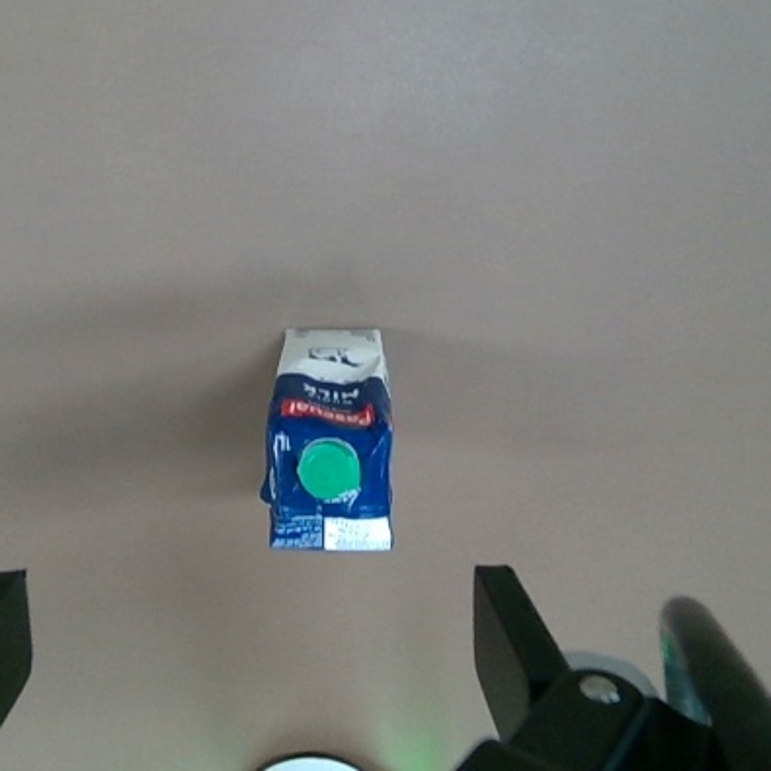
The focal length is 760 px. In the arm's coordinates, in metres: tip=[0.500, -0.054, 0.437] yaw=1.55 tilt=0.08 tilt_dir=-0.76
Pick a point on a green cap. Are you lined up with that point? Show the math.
Green cap: at (328, 469)
Going straight down, the gripper lands at: (313, 281)
Gap right in the picture: about 0.014 m
Gap up in the picture: about -0.075 m
Picture right, in the arm's axes = (cos(yaw), sin(yaw)) = (cos(1.55), sin(1.55)) = (0.021, 1.000)
Picture up, in the arm's axes = (-sin(yaw), cos(yaw)) = (-1.000, 0.021)
Move = gap right * picture right + gap up * picture up = 0.014 * (0.021, 1.000) + (-0.075) * (-1.000, 0.021) = (0.075, 0.012) m
Goal = tip + move = (0.500, -0.054) + (0.075, 0.012) = (0.575, -0.042) m
Length of the move = sqrt(0.075^2 + 0.012^2) = 0.076 m
Lined up (within 0.02 m)? 0.076 >= 0.02, so no
